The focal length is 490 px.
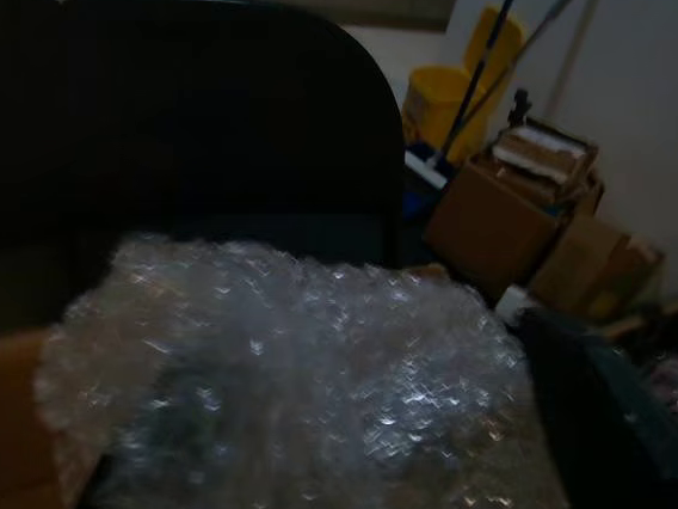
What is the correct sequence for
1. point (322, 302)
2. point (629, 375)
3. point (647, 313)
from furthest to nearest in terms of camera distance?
point (647, 313)
point (322, 302)
point (629, 375)

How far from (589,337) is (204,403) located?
6.5 centimetres

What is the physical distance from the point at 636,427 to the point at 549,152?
1.105 m

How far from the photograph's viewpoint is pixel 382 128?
1.618ft

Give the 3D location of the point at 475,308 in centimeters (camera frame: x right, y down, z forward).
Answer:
(3.0, 1.2, 10.9)

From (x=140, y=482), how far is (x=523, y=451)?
0.065 metres

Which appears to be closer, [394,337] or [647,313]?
[394,337]

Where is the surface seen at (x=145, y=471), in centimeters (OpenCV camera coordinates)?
(-2.8, 3.1, 7.0)

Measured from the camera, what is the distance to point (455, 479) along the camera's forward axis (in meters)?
0.085

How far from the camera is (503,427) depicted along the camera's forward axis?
8.9cm

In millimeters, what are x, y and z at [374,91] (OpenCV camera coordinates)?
(35, -160, 479)

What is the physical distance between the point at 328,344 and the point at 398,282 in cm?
2.5

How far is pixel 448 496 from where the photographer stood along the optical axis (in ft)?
0.275

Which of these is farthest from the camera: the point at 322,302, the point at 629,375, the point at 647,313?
the point at 647,313

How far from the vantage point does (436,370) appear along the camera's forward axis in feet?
0.310

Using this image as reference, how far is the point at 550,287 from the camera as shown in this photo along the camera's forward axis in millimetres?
1023

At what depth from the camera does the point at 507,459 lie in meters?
0.088

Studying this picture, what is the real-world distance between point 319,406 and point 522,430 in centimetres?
3.8

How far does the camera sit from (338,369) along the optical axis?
0.091m

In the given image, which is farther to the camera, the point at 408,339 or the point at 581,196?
the point at 581,196

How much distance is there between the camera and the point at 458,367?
0.095 m

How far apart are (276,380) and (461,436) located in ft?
0.113
